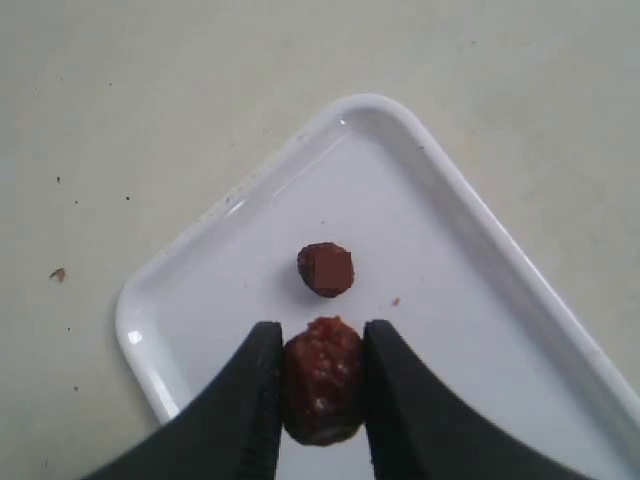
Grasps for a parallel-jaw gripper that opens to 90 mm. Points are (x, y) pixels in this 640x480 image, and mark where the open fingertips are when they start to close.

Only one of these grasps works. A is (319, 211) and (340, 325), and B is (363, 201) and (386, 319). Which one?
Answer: A

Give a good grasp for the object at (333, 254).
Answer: [[317, 219], [340, 317]]

